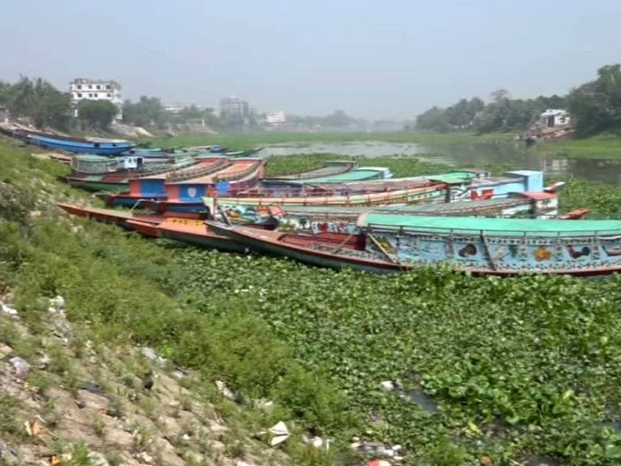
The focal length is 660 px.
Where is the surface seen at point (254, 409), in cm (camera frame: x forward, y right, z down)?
(594, -50, 160)

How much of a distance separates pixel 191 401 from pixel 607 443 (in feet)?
12.0

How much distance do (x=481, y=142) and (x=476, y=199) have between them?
6223 cm

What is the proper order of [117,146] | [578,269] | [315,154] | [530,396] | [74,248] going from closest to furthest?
[530,396] → [74,248] → [578,269] → [117,146] → [315,154]

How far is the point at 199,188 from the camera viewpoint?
16971 millimetres

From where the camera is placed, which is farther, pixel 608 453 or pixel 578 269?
pixel 578 269

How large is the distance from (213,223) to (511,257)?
227 inches

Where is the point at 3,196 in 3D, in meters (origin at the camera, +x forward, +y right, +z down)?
(8.79, -4.13, -0.50)

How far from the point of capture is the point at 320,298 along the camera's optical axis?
9.81 meters

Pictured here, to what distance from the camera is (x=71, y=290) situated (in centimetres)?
709

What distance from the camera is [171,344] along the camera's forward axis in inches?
271

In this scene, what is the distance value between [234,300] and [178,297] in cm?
84

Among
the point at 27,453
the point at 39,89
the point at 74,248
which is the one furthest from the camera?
the point at 39,89

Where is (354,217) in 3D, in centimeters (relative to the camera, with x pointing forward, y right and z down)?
(1305, 87, -30)

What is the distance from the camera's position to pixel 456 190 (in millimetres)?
18426

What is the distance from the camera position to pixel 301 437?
5.76 m

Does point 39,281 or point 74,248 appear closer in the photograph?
point 39,281

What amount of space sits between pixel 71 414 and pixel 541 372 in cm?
510

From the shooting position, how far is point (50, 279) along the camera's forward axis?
23.4 feet

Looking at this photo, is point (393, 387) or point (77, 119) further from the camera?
point (77, 119)

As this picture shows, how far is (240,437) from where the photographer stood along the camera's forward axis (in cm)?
528

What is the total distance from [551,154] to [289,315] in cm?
4777

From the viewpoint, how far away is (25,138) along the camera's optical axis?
109 ft
